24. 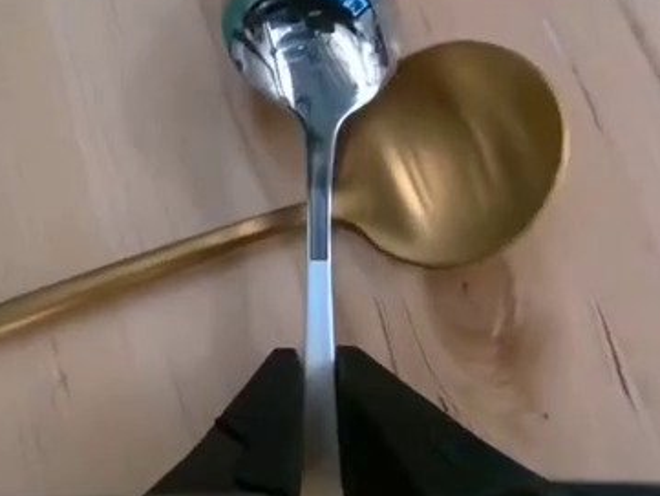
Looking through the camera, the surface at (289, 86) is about 4 inches away.
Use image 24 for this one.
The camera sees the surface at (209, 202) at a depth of 4 inches.
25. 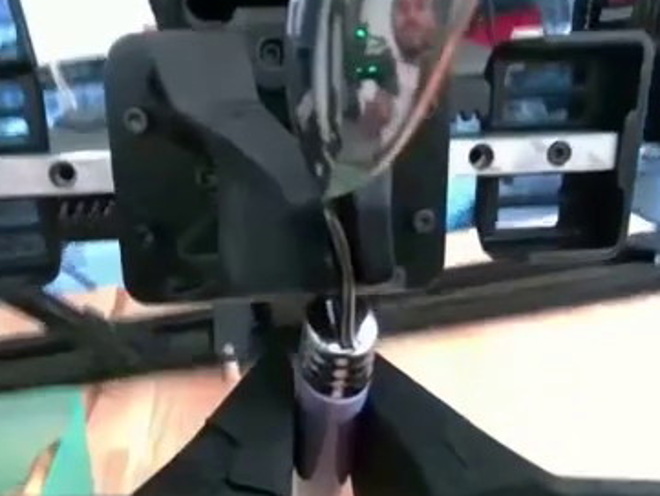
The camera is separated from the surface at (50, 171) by 5 inches.
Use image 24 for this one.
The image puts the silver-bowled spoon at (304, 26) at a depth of 4 inches.
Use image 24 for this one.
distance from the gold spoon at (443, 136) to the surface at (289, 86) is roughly 1 inch
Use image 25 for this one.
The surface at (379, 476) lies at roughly 3 inches from the camera.
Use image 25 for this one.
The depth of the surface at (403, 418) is 3 inches.
